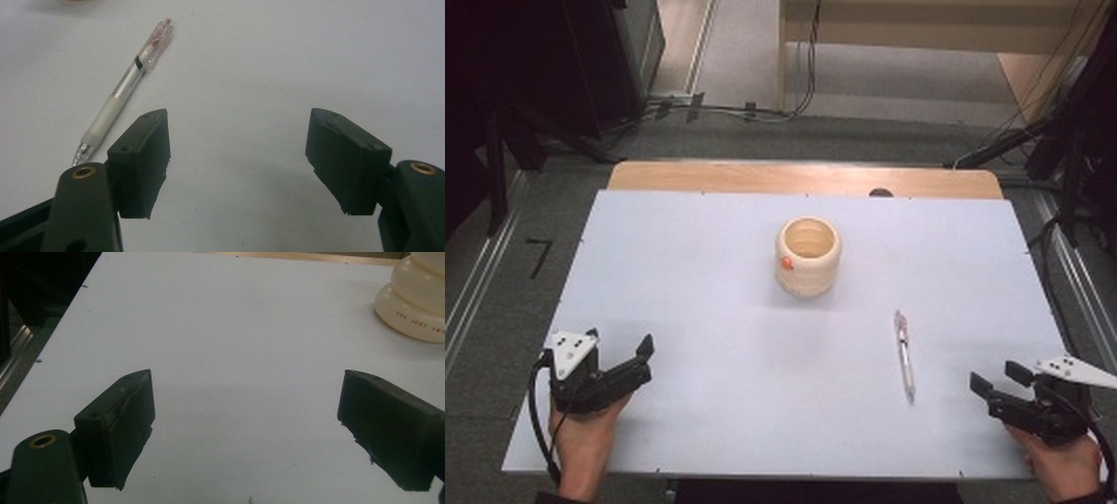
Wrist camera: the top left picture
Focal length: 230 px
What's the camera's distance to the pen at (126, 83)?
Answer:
Estimated at 177 millimeters.
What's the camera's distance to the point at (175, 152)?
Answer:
Estimated at 148 millimeters.
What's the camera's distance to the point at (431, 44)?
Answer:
Estimated at 164 millimeters.
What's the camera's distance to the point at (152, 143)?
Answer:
Estimated at 82 millimeters.
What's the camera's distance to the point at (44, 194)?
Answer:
Estimated at 146 millimeters.
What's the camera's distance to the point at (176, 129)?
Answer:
Estimated at 156 millimeters.
